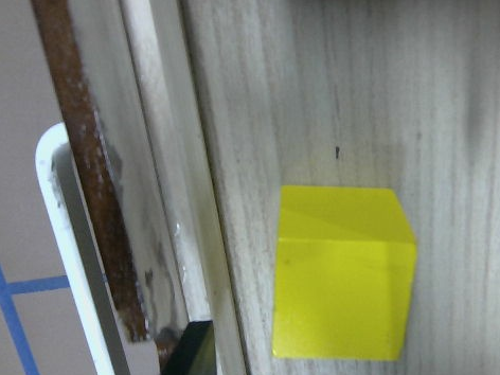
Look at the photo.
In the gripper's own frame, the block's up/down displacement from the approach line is 0.9 inches up.
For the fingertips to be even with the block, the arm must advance 0.5 inches.
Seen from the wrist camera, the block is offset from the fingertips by 0.2 inches left.
